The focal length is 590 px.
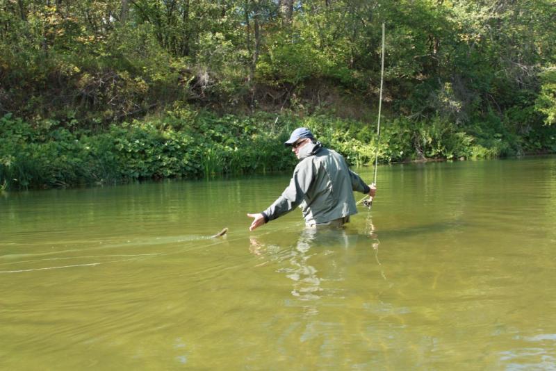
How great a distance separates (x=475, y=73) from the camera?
1199 inches

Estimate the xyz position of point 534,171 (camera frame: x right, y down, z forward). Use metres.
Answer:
(7.31, -0.39, 16.67)

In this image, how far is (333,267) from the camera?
513cm

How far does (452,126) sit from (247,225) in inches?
871

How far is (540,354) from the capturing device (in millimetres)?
2924

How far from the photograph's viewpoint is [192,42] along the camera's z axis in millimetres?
24750

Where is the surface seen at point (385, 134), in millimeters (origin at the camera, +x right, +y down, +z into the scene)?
(4845, -2305, 26422)

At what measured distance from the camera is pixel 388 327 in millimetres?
3410

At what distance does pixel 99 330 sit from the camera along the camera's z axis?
3.60 m

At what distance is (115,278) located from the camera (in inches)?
200

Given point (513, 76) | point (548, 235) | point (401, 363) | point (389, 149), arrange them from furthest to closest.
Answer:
point (513, 76), point (389, 149), point (548, 235), point (401, 363)

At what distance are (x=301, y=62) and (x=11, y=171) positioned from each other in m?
15.4

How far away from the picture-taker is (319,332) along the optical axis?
3375 mm

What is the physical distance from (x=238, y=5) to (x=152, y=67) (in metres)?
4.67

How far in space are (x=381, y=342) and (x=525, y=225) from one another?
464cm

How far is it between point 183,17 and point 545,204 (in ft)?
62.9

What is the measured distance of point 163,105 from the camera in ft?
78.0

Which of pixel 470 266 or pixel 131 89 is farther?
pixel 131 89

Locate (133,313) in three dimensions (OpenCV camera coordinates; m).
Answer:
(-0.97, 0.86, 3.94)

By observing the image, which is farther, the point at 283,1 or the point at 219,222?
the point at 283,1

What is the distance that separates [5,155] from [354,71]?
17.9m

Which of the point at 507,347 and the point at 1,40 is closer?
the point at 507,347

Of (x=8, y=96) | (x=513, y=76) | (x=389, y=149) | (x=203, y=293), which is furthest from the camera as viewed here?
(x=513, y=76)
